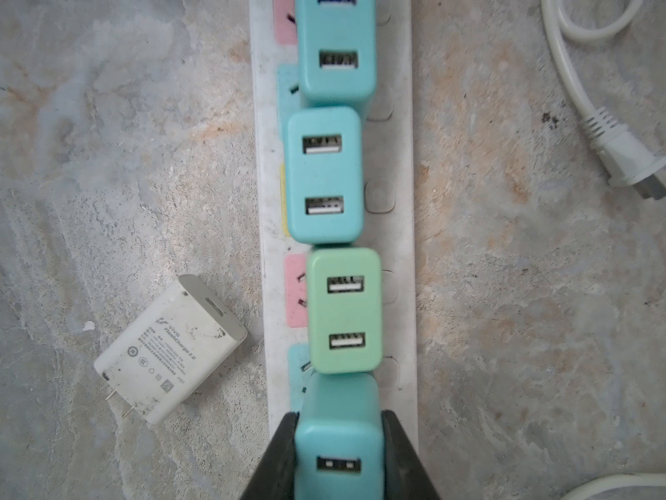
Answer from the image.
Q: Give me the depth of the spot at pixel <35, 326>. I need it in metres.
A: 0.161
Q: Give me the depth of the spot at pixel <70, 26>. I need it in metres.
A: 0.164
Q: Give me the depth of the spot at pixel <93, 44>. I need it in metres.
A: 0.165
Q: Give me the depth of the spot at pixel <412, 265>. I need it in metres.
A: 0.163
